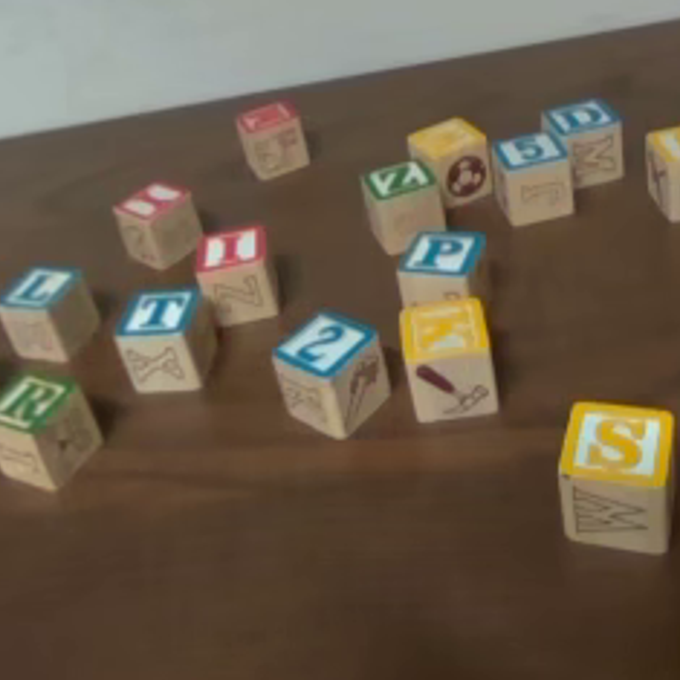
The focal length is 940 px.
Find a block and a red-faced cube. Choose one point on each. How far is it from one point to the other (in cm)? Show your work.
Block: at (617, 470), depth ≈ 26.8 cm
Red-faced cube: at (238, 279), depth ≈ 40.4 cm
Difference across the image ≈ 12.8 cm
Depth difference = 40.4 - 26.8 = 13.6 cm
Straight-line distance = √(difference across the image² + depth difference²) = √(12.8² + 13.6²) = 18.7 cm
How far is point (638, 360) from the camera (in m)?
0.348
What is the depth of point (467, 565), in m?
0.287
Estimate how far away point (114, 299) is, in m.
0.456
